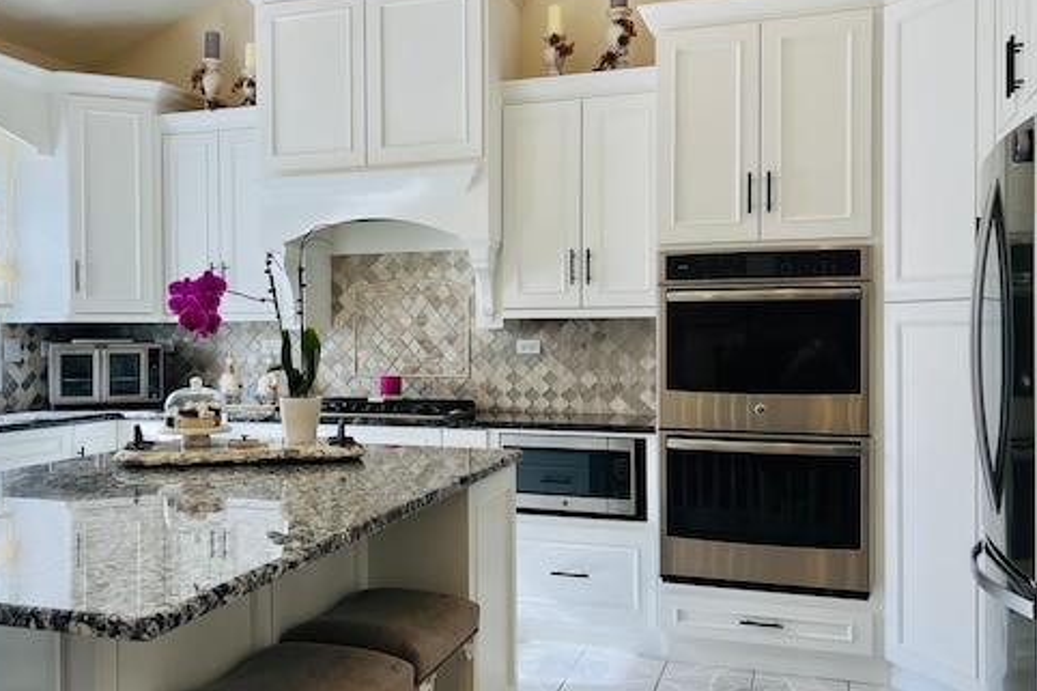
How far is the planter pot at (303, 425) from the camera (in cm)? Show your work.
Endpoints: (300, 397), (300, 448)
Real size ≈ 13.8 cm
Size in pixels = 448 - 397 = 51 px
Focal length ≈ 980 px
Depth = focal length · real size / size in pixels = 980 · 13.8 / 51 = 265.2 cm
